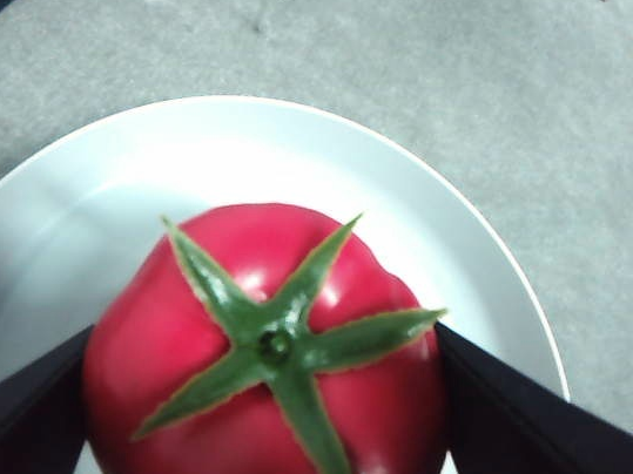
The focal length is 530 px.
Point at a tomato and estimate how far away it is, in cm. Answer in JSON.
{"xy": [253, 437], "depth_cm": 9.5}
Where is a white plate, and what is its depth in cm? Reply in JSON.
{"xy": [44, 250], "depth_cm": 16.3}
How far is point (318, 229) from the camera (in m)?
0.117
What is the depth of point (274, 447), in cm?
9.4
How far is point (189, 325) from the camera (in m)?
0.103
